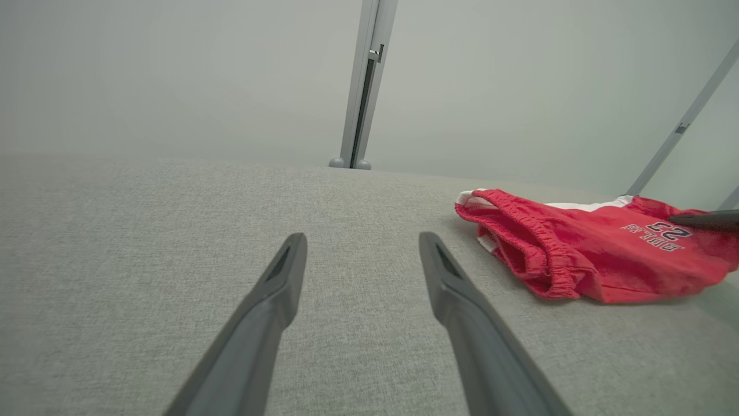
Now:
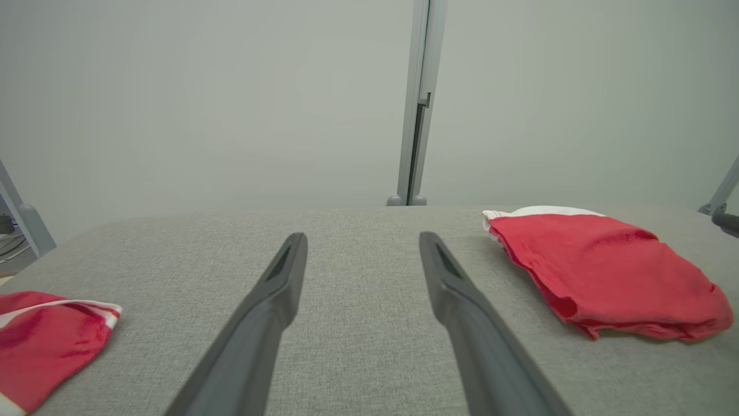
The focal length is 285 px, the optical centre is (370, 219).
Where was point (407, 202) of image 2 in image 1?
[351, 165]
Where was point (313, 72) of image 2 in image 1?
out of view
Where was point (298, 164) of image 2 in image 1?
[225, 109]
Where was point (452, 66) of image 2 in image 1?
[409, 18]
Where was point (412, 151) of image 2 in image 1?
[359, 110]
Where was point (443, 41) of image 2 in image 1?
out of view
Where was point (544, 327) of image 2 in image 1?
hidden
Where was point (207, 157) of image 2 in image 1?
[107, 88]
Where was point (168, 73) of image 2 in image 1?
out of view
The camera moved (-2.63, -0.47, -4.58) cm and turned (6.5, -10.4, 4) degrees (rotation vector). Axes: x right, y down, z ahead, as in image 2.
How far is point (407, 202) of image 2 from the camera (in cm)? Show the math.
In image 1: (351, 165)
Lens distortion: small
Corrected for the turn = (351, 165) rotated by (-6.5, 10.4, -4) degrees = (400, 197)
Shift in x = 400 − 407 = -7 px, too small to triangulate
Estimated depth ≈ 81.9 cm
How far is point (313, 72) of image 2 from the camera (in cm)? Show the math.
In image 1: out of view, so can't triangulate
Estimated depth ≈ 61.7 cm
